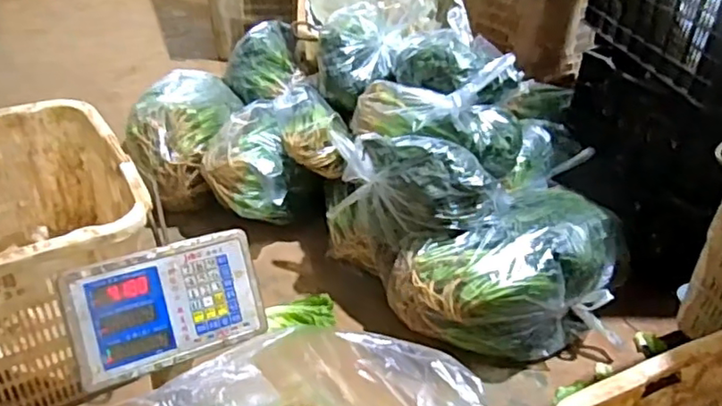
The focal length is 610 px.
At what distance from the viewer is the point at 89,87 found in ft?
6.697

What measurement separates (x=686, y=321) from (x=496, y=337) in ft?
1.087

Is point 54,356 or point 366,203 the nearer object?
point 54,356

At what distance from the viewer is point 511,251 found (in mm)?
1113

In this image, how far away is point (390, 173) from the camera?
118.0 cm

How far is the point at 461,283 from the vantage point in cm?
108.6

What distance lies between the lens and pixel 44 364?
0.956 meters

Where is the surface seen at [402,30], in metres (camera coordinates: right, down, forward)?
(0.099, -0.410, 1.456)

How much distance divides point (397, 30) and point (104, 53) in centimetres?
135.4

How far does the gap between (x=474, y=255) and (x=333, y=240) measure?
1.149 ft

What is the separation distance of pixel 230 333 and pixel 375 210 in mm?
488

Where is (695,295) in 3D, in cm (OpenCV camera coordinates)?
(57.0, 15.8, 104.0)

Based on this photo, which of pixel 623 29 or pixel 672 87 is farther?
pixel 623 29

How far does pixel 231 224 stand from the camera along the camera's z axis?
1517 mm

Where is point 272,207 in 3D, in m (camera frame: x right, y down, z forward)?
(-0.196, 0.011, 1.358)

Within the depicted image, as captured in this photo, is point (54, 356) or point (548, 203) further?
point (548, 203)

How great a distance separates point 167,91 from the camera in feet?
4.913

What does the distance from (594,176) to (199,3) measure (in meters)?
1.642

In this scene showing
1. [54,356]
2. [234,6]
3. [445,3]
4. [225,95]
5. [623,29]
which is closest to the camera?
[54,356]

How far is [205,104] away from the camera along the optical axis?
145.4cm

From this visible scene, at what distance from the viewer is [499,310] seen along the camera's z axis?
1.126m

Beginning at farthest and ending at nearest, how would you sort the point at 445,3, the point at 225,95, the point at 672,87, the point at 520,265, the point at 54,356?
the point at 445,3, the point at 225,95, the point at 672,87, the point at 520,265, the point at 54,356

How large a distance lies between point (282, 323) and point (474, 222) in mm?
423
